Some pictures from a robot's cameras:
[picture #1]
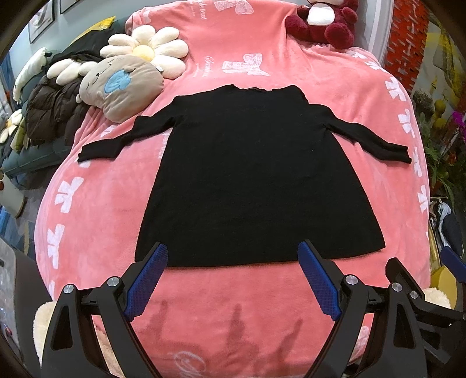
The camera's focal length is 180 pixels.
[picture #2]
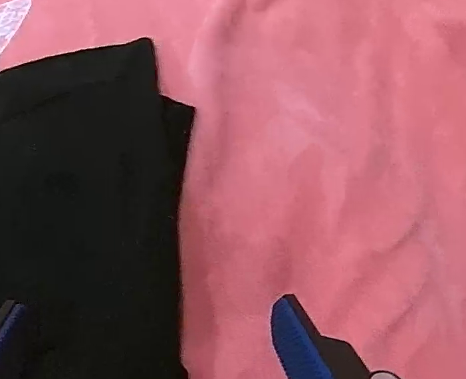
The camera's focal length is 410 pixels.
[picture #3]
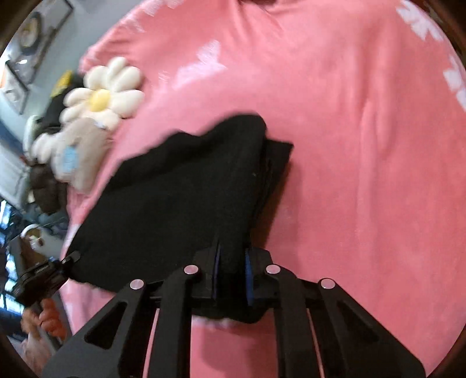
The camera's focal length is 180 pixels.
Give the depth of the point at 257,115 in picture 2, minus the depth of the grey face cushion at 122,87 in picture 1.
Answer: -18.2 centimetres
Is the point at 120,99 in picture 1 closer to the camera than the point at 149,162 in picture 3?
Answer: No
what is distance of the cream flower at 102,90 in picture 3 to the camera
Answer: 65.3 centimetres
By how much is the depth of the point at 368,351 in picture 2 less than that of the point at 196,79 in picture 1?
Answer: 43.4 centimetres
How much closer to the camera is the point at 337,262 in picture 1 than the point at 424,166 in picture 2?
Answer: 7.5 centimetres
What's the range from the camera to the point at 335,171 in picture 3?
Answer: 18.8 centimetres
